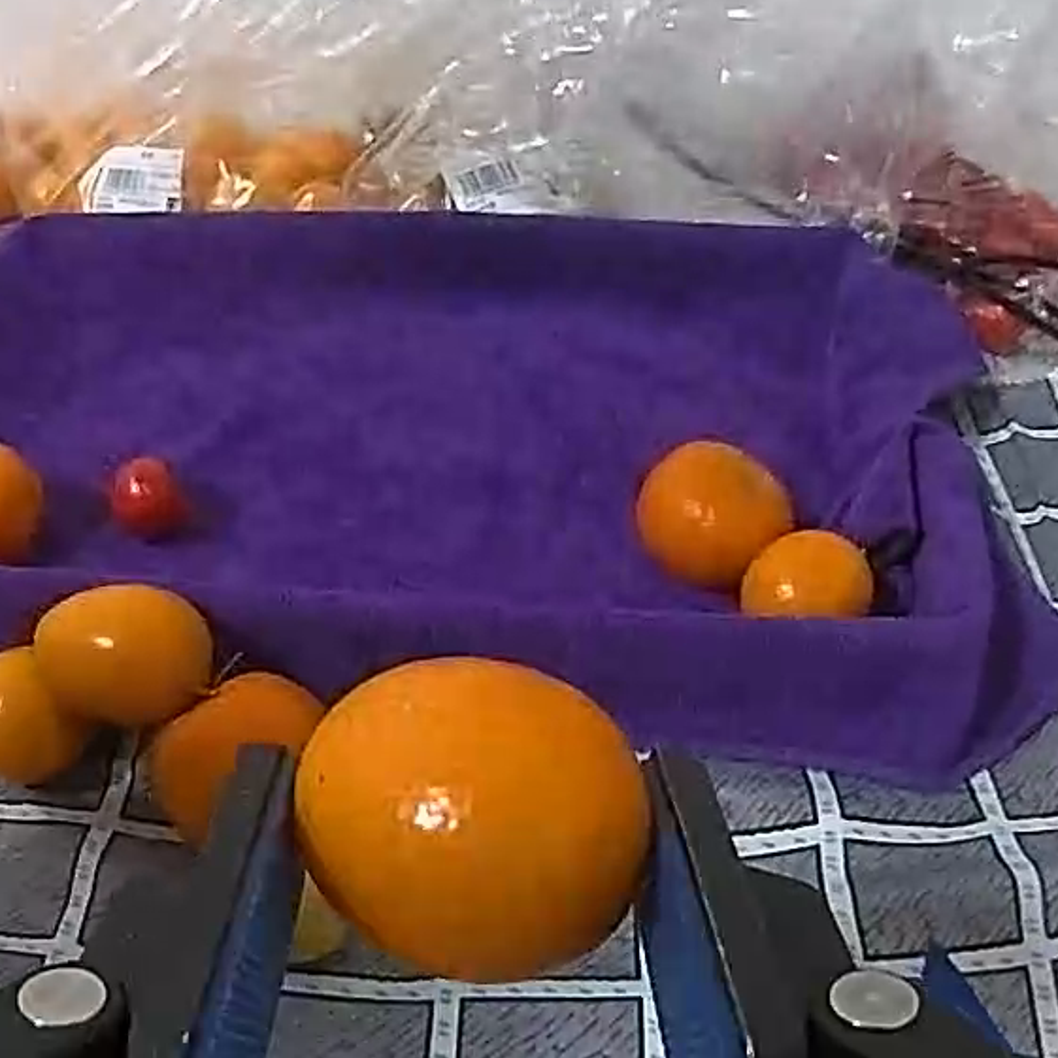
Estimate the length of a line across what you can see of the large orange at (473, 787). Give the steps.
Physical span: about 3.0 cm
Edge pixels: (473, 659), (473, 981)
Apparent span = 981 - 659 = 322 px
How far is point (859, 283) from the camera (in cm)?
38.7
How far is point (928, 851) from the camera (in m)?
0.241
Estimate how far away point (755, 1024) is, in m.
0.072
